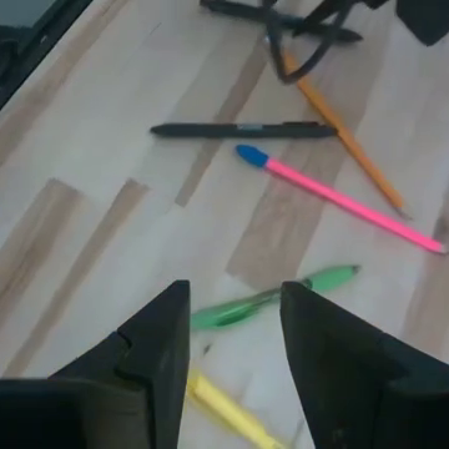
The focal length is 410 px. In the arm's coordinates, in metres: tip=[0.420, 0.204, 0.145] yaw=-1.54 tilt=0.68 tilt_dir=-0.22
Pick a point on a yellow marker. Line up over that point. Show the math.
Yellow marker: at (203, 393)
Going straight down, the gripper lands at: (165, 329)
Gap right in the picture ~ 0.023 m
Gap up in the picture ~ -0.037 m
Picture right, in the arm's axes = (cos(yaw), sin(yaw)) = (cos(-1.54), sin(-1.54)) = (0.031, -1.000)
Picture up, in the arm's axes = (-sin(yaw), cos(yaw)) = (1.000, 0.031)
Move = gap right * picture right + gap up * picture up = 0.023 * (0.031, -1.000) + (-0.037) * (1.000, 0.031) = (-0.036, -0.024) m
New position = tip + move = (0.420, 0.204) + (-0.036, -0.024) = (0.384, 0.180) m
Length of the move = sqrt((-0.036)**2 + (-0.024)**2) = 0.043 m
Lined up before moving (within 0.02 m)? 0.043 >= 0.02, so no
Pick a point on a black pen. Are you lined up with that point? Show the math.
Black pen: at (289, 130)
Going straight down, the gripper lands at: (165, 329)
Gap right in the picture ~ 0.090 m
Gap up in the picture ~ 0.147 m
Picture right, in the arm's axes = (cos(yaw), sin(yaw)) = (cos(-1.54), sin(-1.54)) = (0.031, -1.000)
Picture up, in the arm's axes = (-sin(yaw), cos(yaw)) = (1.000, 0.031)
Move = gap right * picture right + gap up * picture up = 0.090 * (0.031, -1.000) + 0.147 * (1.000, 0.031) = (0.150, -0.085) m
New position = tip + move = (0.420, 0.204) + (0.150, -0.085) = (0.570, 0.119) m
Length of the move = sqrt(0.150**2 + (-0.085)**2) = 0.172 m
Lined up (within 0.02 m)? 0.172 >= 0.02, so no
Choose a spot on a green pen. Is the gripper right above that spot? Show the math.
Green pen: at (223, 316)
Going straight down, the gripper lands at: (165, 329)
Gap right in the picture ~ 0.036 m
Gap up in the picture ~ 0.009 m
Picture right, in the arm's axes = (cos(yaw), sin(yaw)) = (cos(-1.54), sin(-1.54)) = (0.031, -1.000)
Picture up, in the arm's axes = (-sin(yaw), cos(yaw)) = (1.000, 0.031)
Move = gap right * picture right + gap up * picture up = 0.036 * (0.031, -1.000) + 0.009 * (1.000, 0.031) = (0.010, -0.036) m
New position = tip + move = (0.420, 0.204) + (0.010, -0.036) = (0.430, 0.168) m
Length of the move = sqrt(0.010**2 + (-0.036)**2) = 0.037 m
Lined up (within 0.02 m)? 0.037 >= 0.02, so no
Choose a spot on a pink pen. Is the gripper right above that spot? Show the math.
Pink pen: at (260, 160)
Going straight down, the gripper lands at: (165, 329)
Gap right in the picture ~ 0.064 m
Gap up in the picture ~ 0.119 m
Picture right, in the arm's axes = (cos(yaw), sin(yaw)) = (cos(-1.54), sin(-1.54)) = (0.031, -1.000)
Picture up, in the arm's axes = (-sin(yaw), cos(yaw)) = (1.000, 0.031)
Move = gap right * picture right + gap up * picture up = 0.064 * (0.031, -1.000) + 0.119 * (1.000, 0.031) = (0.121, -0.060) m
New position = tip + move = (0.420, 0.204) + (0.121, -0.060) = (0.541, 0.144) m
Length of the move = sqrt(0.121**2 + (-0.060)**2) = 0.135 m
Lined up (within 0.02 m)? 0.135 >= 0.02, so no
